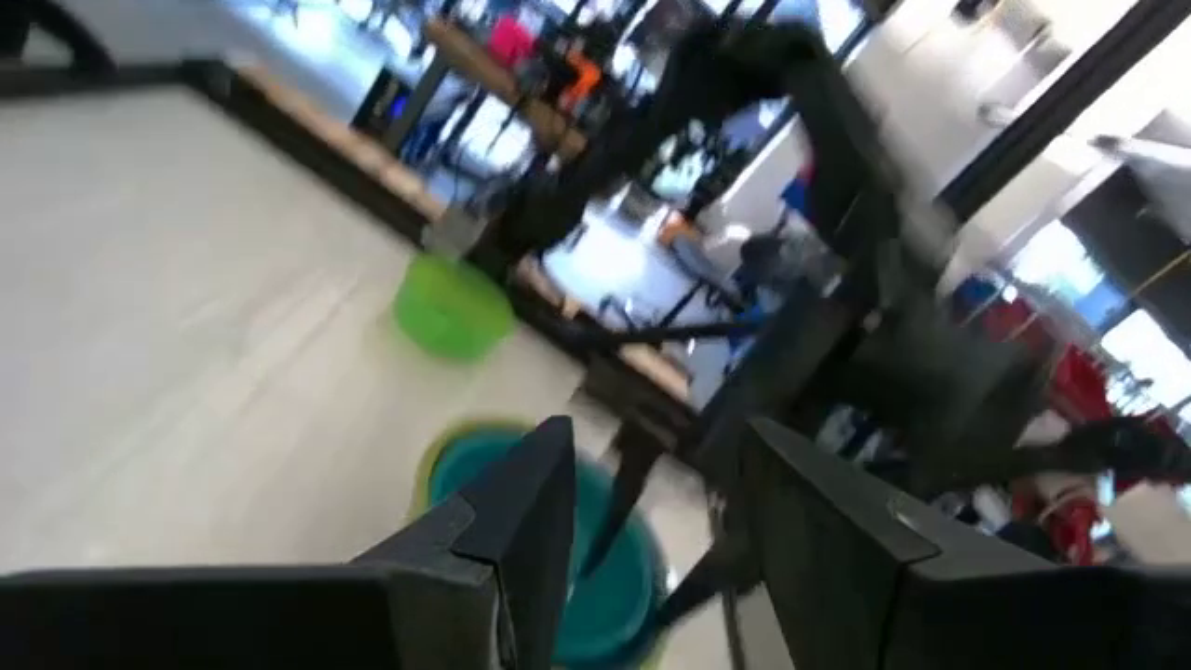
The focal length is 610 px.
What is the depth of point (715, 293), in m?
3.193
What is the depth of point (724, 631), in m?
0.498
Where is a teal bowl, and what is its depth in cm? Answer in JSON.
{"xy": [615, 596], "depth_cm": 35.1}
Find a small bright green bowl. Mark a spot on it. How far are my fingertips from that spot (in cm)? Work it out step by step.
Where the fingertips would meet: pixel (657, 445), depth ≈ 11.0 cm
Small bright green bowl: pixel (453, 309), depth ≈ 55.6 cm
Forward = object depth - fingertip depth = 55.6 - 11.0 = 44.6 cm
Right of the fingertips ≈ -14.7 cm
Down from the fingertips ≈ -4.7 cm
Straight-line distance = √(forward² + right² + down²) = √(44.6² + (-14.7)² + (-4.7)²) = 47.2 cm
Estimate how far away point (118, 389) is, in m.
0.337
